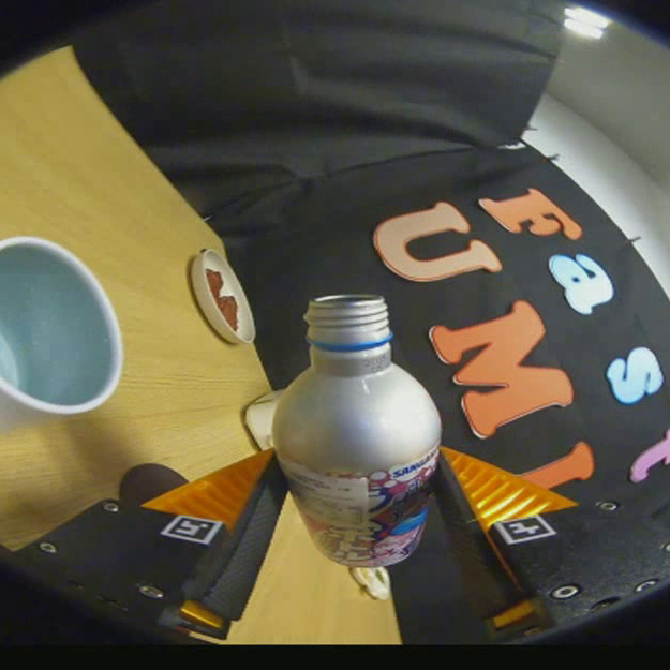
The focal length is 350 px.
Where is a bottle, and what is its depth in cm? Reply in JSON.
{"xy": [358, 422], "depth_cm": 10.7}
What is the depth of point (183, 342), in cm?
38.4
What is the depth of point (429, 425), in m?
0.12
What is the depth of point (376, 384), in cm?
11.5
